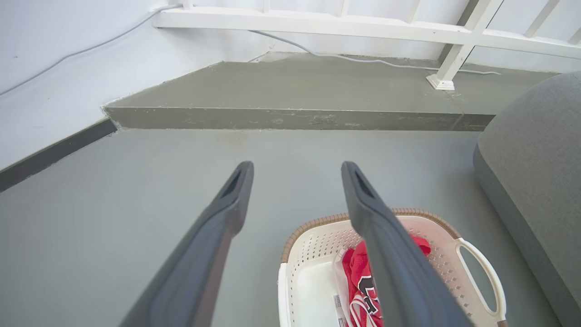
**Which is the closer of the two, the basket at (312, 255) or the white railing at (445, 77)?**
the basket

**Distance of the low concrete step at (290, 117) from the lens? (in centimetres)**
62.7 cm

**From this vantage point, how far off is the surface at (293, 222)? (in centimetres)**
48.3 cm

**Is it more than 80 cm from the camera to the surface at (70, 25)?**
no

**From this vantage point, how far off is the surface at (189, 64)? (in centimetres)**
67.2 cm

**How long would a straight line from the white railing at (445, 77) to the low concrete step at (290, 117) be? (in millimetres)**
531 mm

